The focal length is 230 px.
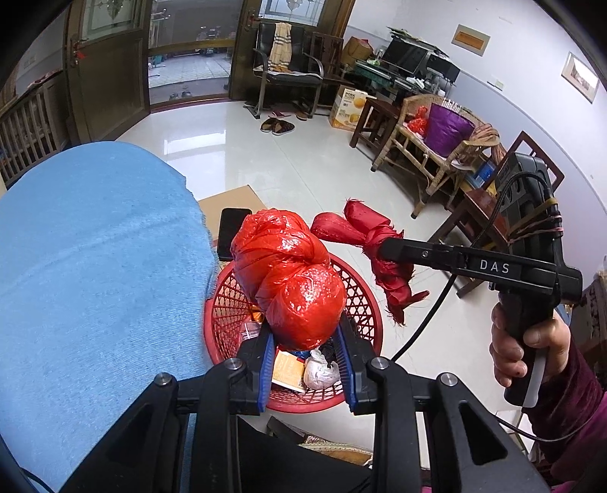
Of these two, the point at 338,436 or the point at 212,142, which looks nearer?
the point at 338,436

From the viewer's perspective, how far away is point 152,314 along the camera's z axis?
21.4 cm

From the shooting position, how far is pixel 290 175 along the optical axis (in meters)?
1.38

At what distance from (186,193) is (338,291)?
0.32 m

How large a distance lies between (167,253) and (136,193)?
0.15 meters

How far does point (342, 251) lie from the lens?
1.13 m

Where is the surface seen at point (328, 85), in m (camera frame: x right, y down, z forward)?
(0.280, -1.856, 1.939)

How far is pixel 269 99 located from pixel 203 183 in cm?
160.7

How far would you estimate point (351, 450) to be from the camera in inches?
11.77

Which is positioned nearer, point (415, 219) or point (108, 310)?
point (108, 310)

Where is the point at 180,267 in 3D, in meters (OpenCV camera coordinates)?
(-0.146, 0.009, 0.253)

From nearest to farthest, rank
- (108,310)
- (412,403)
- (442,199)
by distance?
(412,403), (108,310), (442,199)

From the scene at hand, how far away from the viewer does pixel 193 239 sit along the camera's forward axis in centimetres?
27.8

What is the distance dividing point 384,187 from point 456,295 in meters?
0.90

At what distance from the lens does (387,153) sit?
5.036ft

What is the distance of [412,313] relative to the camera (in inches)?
39.37

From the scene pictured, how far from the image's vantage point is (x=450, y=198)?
1535 mm
